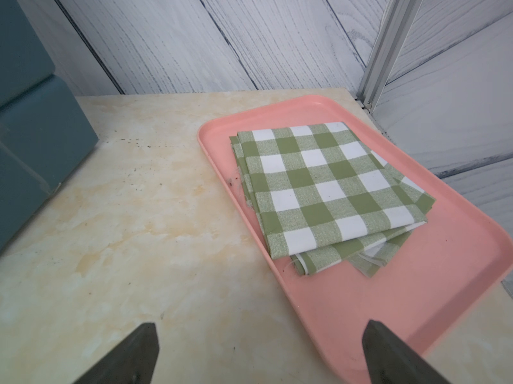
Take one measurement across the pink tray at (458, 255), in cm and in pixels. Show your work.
Physical size ≈ 32.4 cm
Edges: (300, 97), (439, 337)
Size in pixels = √((439 − 300)² + (337 − 97)²) = 277 px
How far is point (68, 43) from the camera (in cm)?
31.3
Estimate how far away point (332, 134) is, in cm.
27.1
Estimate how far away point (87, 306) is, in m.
0.162
